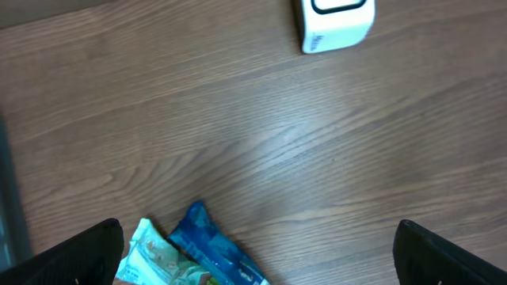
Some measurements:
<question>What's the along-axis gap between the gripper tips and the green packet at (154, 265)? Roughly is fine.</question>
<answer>14 centimetres</answer>
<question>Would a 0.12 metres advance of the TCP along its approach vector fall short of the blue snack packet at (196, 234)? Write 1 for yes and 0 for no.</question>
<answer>1</answer>
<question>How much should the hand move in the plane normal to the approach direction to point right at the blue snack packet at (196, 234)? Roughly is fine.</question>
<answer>Left by 7 centimetres / down by 17 centimetres</answer>
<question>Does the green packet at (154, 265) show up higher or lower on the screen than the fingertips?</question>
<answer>Lower</answer>
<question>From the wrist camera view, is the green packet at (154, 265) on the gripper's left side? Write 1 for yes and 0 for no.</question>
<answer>1</answer>
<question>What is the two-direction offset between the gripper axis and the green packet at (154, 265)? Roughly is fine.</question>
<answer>Left by 12 centimetres / down by 19 centimetres</answer>
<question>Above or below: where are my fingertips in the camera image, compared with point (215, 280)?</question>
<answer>Above</answer>
